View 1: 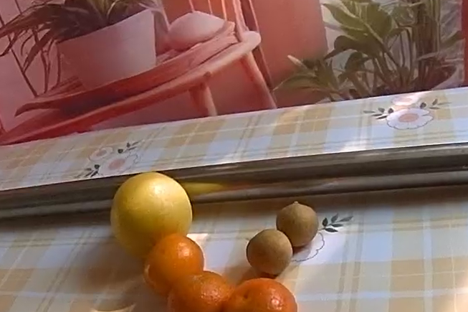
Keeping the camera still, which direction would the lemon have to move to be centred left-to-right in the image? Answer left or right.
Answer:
Right.
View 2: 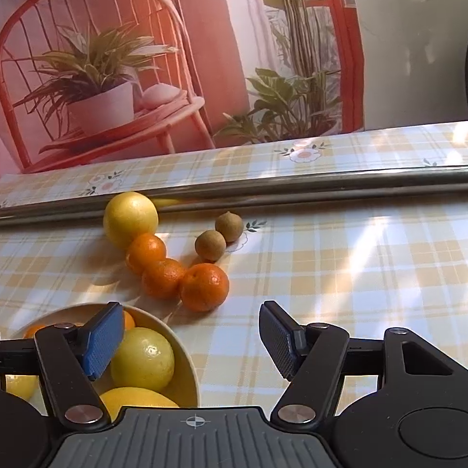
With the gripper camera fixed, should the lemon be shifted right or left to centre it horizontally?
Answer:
Right.
